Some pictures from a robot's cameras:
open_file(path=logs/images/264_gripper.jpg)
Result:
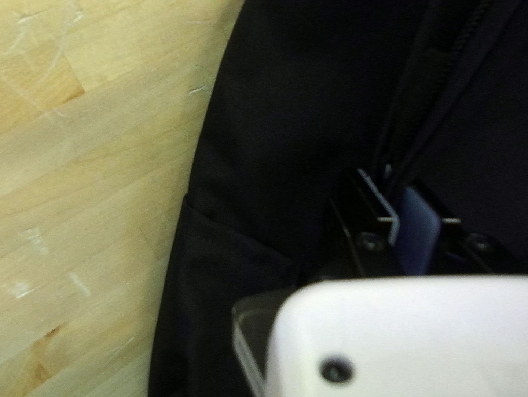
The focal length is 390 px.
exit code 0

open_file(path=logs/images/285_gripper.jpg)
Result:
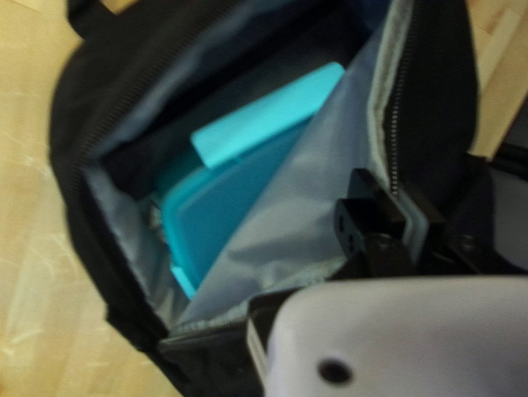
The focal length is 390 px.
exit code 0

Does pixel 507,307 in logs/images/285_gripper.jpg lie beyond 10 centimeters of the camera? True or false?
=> False
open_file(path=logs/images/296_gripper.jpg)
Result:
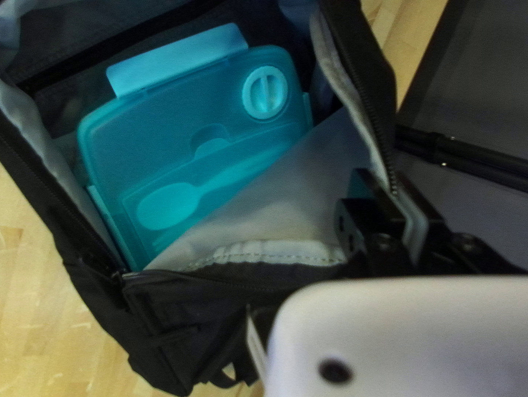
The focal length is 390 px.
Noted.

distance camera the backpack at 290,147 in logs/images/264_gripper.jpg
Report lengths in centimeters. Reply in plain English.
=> I'd say 18.8 centimeters.
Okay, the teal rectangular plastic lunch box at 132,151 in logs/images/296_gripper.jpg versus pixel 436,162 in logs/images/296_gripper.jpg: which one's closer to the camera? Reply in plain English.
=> That would be the teal rectangular plastic lunch box at 132,151 in logs/images/296_gripper.jpg.
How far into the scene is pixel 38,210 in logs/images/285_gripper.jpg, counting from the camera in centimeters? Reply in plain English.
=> I'd estimate 28.0 centimeters.
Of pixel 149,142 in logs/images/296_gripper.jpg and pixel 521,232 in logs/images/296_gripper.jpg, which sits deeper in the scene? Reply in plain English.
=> Pixel 521,232 in logs/images/296_gripper.jpg lies farther out.
